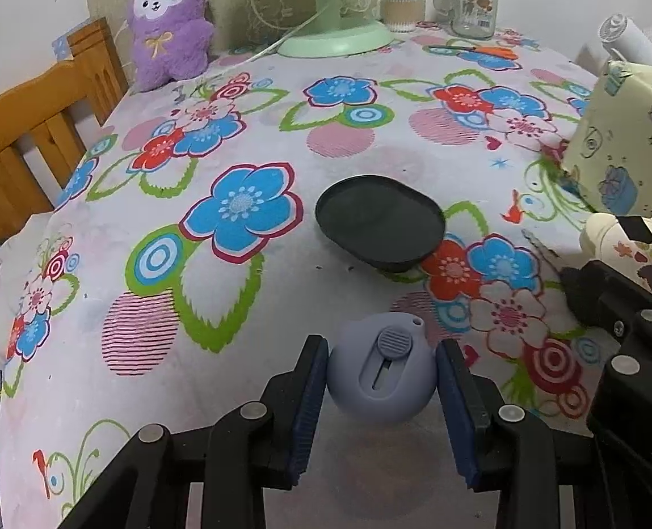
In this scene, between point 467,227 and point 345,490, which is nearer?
point 345,490

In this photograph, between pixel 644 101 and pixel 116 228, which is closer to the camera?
pixel 644 101

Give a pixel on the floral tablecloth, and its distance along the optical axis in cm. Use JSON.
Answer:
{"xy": [148, 155], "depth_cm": 29.8}

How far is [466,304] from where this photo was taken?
159 mm

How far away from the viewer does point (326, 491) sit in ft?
0.384

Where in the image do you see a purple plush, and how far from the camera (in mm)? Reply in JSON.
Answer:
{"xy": [171, 18], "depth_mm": 364}

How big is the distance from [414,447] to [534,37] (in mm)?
830

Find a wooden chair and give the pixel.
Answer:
(6, 143)

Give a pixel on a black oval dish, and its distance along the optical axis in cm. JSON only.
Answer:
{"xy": [381, 223], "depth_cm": 17.9}

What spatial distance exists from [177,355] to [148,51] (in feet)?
1.477

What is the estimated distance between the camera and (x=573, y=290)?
0.151 meters

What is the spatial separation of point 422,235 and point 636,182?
0.446 ft

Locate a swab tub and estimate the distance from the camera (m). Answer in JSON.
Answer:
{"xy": [402, 8], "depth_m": 0.436}

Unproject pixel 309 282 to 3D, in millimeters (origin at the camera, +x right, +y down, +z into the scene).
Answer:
(-9, 9, 181)

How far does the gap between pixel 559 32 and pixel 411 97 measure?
0.630 m

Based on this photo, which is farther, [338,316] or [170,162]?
[170,162]

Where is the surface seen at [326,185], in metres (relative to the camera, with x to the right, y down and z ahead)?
(-0.001, -0.052, 0.228)

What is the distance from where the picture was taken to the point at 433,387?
4.20 inches

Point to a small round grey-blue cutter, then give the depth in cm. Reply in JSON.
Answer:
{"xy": [375, 396], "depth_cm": 10.4}

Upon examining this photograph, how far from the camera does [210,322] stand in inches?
6.84

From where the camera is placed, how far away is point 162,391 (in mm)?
152

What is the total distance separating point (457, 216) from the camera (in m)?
0.195

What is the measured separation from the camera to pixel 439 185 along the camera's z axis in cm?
21.4
